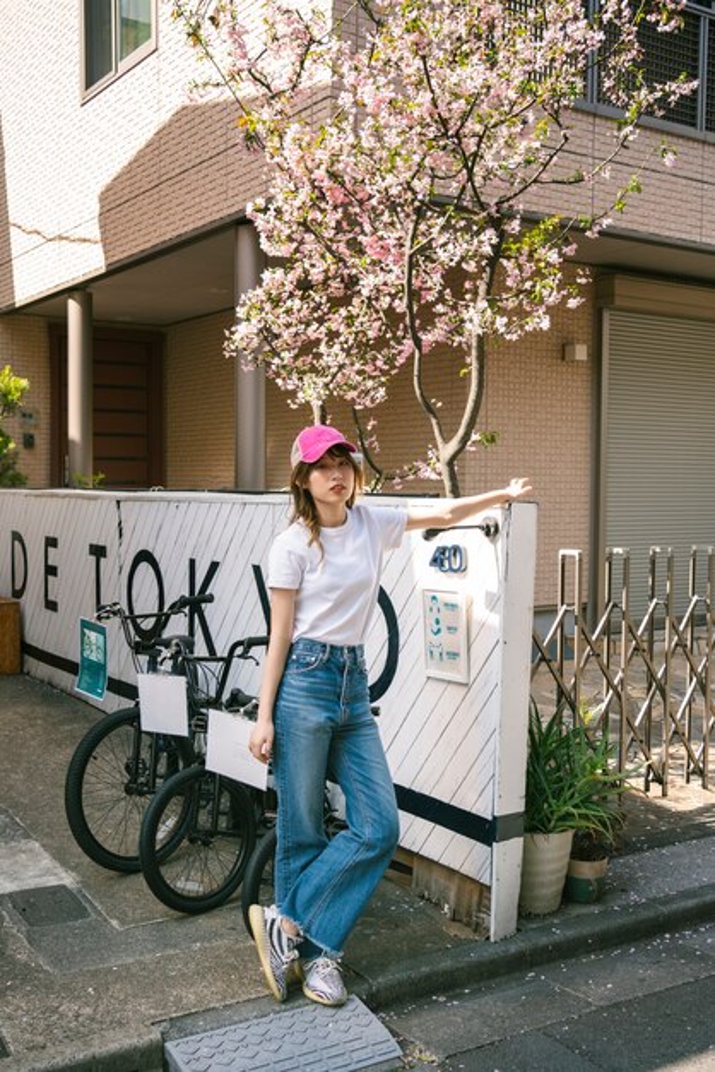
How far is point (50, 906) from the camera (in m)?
4.684
